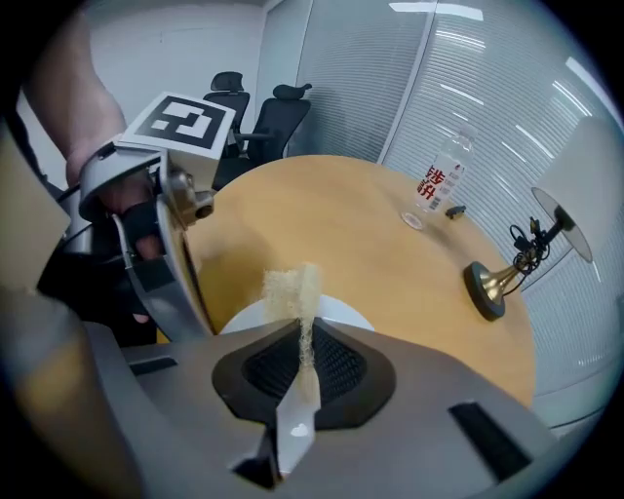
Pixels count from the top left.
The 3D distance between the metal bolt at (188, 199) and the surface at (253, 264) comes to 10 cm.
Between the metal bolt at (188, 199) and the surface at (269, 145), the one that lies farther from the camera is the surface at (269, 145).
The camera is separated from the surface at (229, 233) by 19 cm.
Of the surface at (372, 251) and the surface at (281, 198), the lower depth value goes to the surface at (372, 251).
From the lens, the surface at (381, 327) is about 14 cm away.
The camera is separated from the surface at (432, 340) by 13 cm.
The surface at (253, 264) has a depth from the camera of 16 cm.
